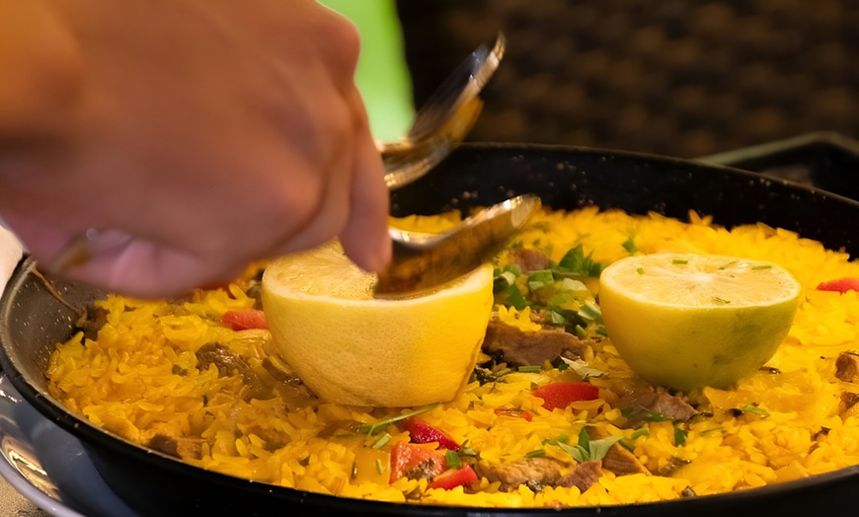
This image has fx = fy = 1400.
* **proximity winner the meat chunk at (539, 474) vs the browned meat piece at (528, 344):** the meat chunk
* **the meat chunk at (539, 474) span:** 3.7 cm
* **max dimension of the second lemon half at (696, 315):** 6.3 cm
